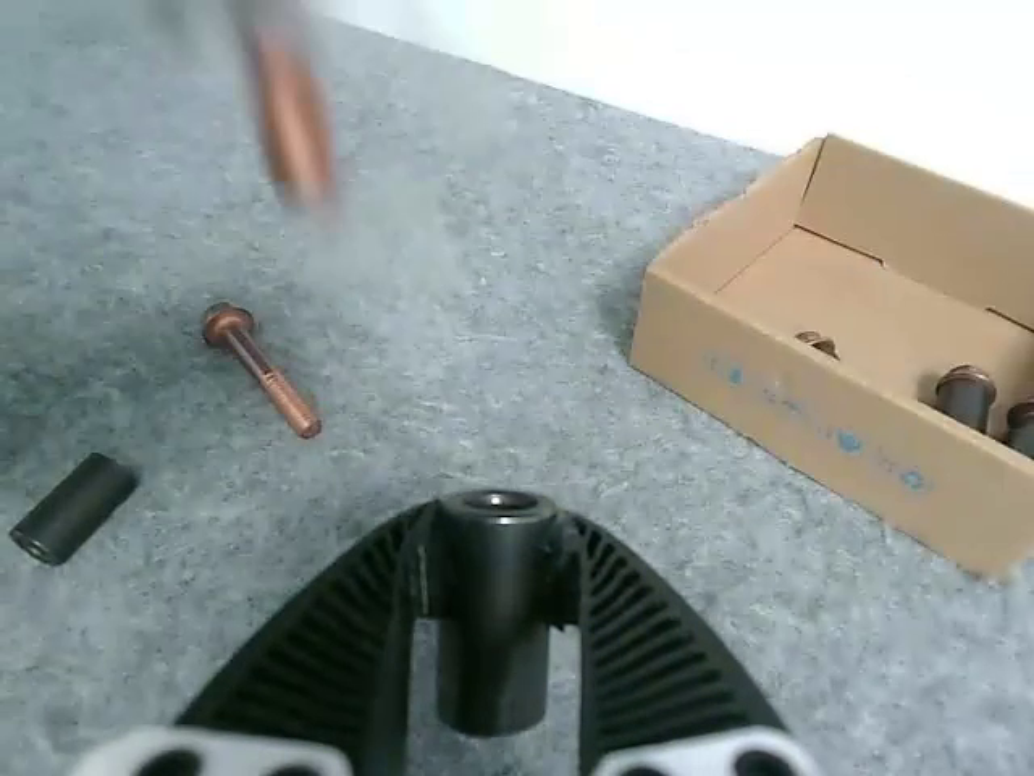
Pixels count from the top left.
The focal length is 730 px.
**Question:** Across, is the loose black sleeve bigger than 0.04 meters?
**Answer:** nope

**Question:** Give me the range from the camera to the loose black sleeve. Reply in plain English.
**Answer:** Relative to the camera, the loose black sleeve sits at a depth of 0.233 meters.

